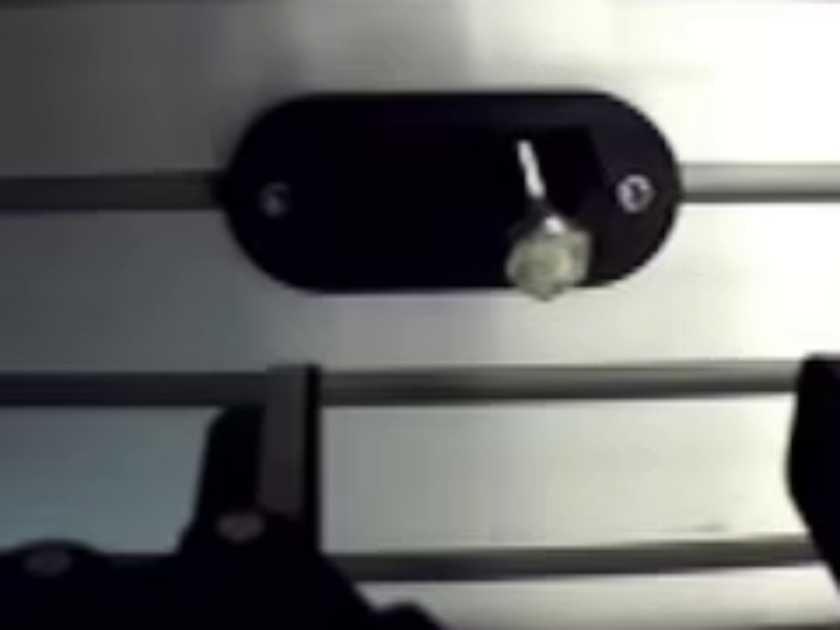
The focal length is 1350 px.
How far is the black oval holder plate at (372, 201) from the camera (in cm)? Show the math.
Actual size ≈ 10.6 cm
Edge pixels: (218, 196), (680, 189)
Size in the image = sqrt((680 - 218)^2 + (196 - 189)^2) = 462 px
Distance = focal length * actual size / size in the image = 1350 * 10.6 / 462 = 31.0 cm
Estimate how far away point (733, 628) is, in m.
0.346
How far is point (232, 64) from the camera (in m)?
0.307
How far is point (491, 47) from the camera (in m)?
0.304
